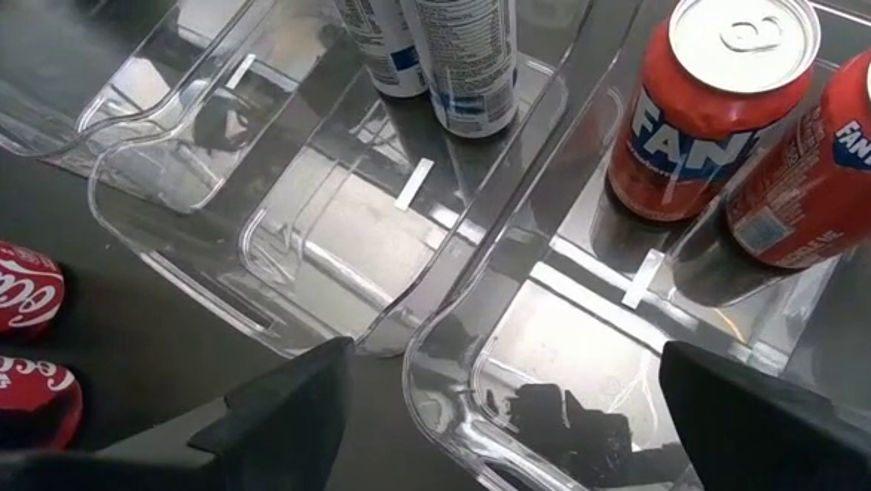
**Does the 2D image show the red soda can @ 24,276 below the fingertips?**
no

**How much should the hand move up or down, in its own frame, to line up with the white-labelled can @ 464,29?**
up: 8.3 cm

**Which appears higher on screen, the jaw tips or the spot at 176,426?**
the jaw tips

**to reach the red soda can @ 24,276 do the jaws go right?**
no

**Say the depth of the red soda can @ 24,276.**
~30.7 cm

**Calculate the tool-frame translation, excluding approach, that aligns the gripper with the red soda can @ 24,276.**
left: 29.5 cm, down: 5.6 cm

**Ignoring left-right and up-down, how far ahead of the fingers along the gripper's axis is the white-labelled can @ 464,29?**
~16.2 cm

